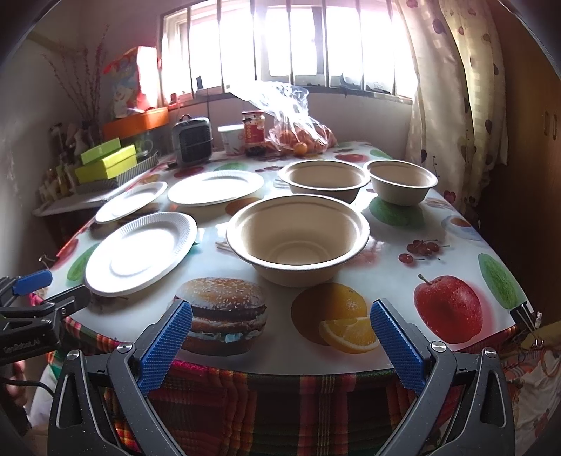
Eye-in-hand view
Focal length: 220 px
1. Does the spot at (397,309) fall at a range of less than 30 centimetres from the camera? True or false?
True.
2. What's the depth of the spot at (230,123) in this frame, in centimeters?
78.3 centimetres.
3. Which is the closer of the two, the spot at (351,254) or the spot at (388,275)?
The spot at (351,254).
4. camera-to-spot at (441,143) minus camera-to-spot at (314,170), in centimeters?
11.5 centimetres.
5. How far away does the spot at (363,327) sit from the point where this was shot, in centimeters?
15.3 centimetres.
